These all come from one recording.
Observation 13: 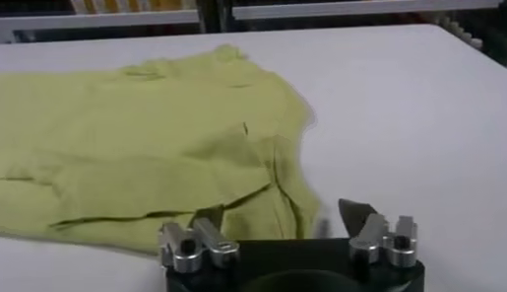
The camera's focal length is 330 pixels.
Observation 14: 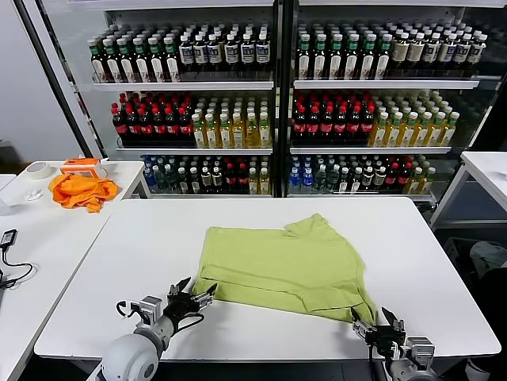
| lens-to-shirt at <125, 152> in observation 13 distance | 33.3 cm |
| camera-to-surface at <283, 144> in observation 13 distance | 31.4 cm |
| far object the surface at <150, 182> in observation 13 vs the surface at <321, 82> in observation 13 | the surface at <321, 82> in observation 13 |
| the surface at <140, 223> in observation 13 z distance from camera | 25.4 cm |
